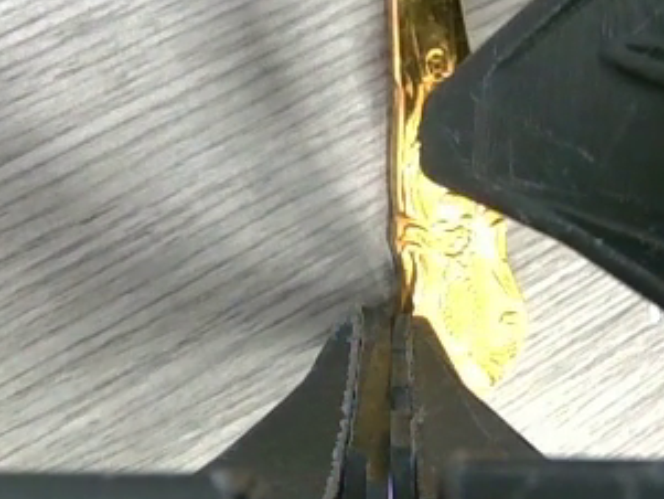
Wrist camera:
**I need the actual distance from the spot at pixel (95, 294) to the spot at pixel (188, 54), not the on-screen one.**
Around 1.6 inches.

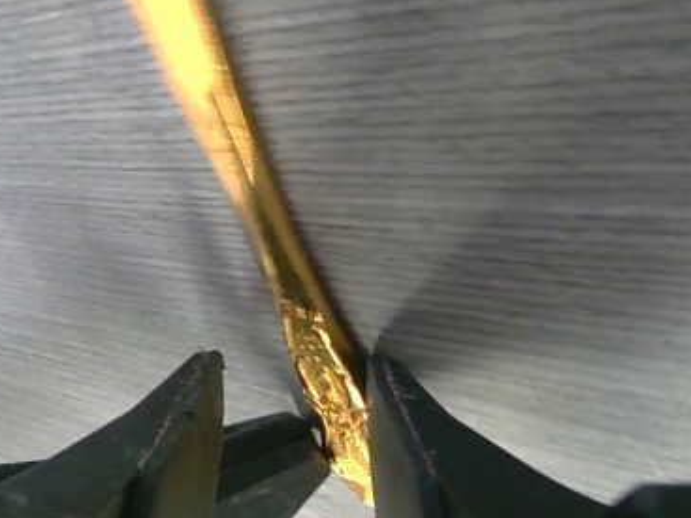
**I need the actual distance from the spot at pixel (665, 80) to the spot at pixel (337, 313), not the on-screen one.**
Around 3.0 inches.

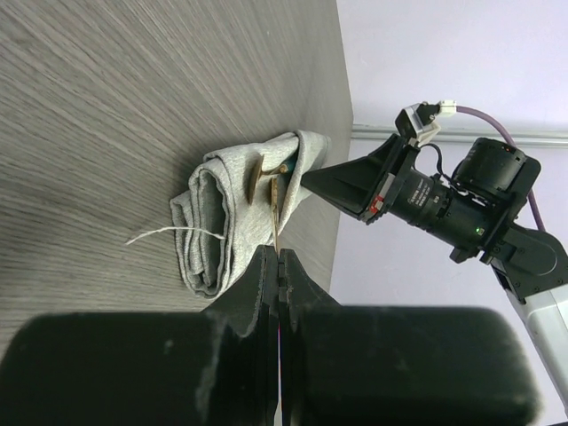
**I need the actual distance from the spot at pixel (206, 97) to the spot at pixel (76, 27), not the on-screen one.**
Around 3.8 inches.

